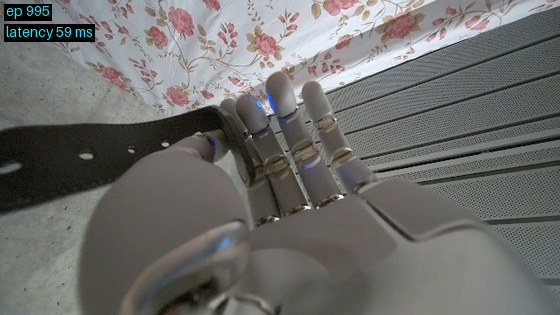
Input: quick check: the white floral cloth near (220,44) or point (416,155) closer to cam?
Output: That's the white floral cloth near (220,44).
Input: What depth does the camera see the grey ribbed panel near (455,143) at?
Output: Looks like 99.0 centimeters.
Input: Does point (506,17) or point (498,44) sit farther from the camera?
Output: Farther: point (498,44)
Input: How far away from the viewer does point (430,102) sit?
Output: It's 112.2 centimeters away.
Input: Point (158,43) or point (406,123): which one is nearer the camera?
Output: That's point (158,43).
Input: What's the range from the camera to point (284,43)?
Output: About 49.9 centimeters.
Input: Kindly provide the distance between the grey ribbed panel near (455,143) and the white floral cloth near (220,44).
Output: I get 117.8 centimeters.
